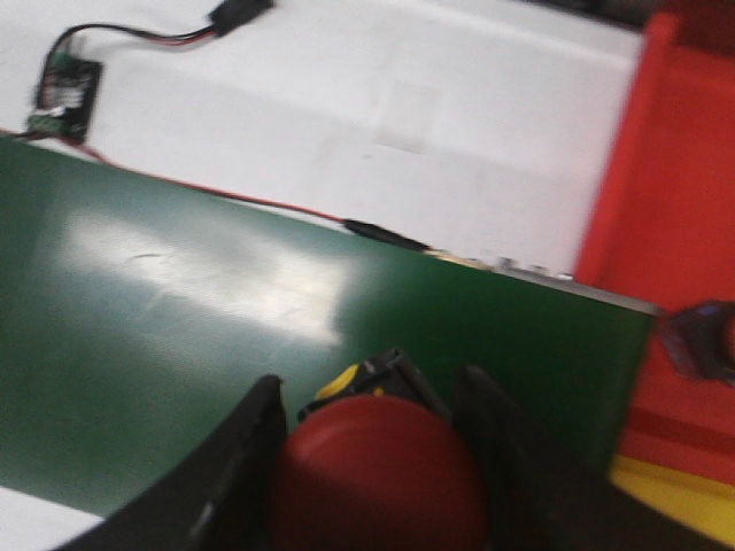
How much farther than the spot at pixel (80, 365) is the spot at pixel (459, 57) from the camera?
3.3 in
How far is the spot at pixel (566, 460) from where the picture was taken?
3.1 in
Depth of the spot at pixel (619, 233) from the viewer?
12.4 in
What's the z-distance of the spot at pixel (223, 521) from the camera?
2.8 in
how far away is the spot at pixel (80, 365) from the spot at pixel (566, 460)
9.2 in
In this picture, how far from the camera is the spot at pixel (241, 254)?
10.0 in
Compute the norm of the vector from the spot at pixel (619, 233) to the spot at pixel (223, 521).
11.6 in
